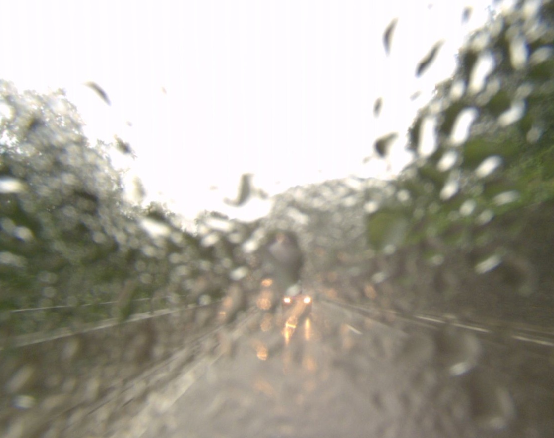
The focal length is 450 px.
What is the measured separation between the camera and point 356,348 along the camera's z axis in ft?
36.8

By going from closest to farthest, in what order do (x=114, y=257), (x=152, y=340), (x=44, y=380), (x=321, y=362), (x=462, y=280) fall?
(x=44, y=380), (x=321, y=362), (x=152, y=340), (x=462, y=280), (x=114, y=257)

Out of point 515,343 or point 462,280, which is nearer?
point 515,343

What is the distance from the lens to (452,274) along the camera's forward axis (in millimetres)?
22758

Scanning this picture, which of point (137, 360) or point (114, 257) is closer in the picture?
point (137, 360)

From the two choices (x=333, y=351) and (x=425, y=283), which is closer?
(x=333, y=351)

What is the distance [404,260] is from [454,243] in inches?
396

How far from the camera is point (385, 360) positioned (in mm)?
9409

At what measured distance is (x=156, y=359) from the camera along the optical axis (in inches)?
365

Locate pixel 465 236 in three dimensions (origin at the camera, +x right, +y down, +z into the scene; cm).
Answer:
(970, 98, 2295)

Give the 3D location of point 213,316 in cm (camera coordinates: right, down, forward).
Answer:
(-271, 425, 1901)

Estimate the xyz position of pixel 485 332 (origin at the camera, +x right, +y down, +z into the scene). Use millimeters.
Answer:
(7025, 3814, 14484)

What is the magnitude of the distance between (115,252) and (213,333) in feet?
84.7

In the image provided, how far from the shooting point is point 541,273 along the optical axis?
14.6m

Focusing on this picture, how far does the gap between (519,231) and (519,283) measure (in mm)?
2488

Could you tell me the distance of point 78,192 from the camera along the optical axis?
39545 mm

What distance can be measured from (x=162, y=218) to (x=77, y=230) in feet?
104

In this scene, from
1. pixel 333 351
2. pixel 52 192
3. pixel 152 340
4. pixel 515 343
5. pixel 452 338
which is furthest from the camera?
pixel 52 192

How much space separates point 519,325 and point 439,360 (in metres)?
7.17

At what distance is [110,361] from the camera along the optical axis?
807cm

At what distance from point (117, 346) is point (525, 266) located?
554 inches

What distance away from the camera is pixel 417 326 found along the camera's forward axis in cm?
1730

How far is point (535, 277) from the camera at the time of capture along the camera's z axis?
14.8 meters
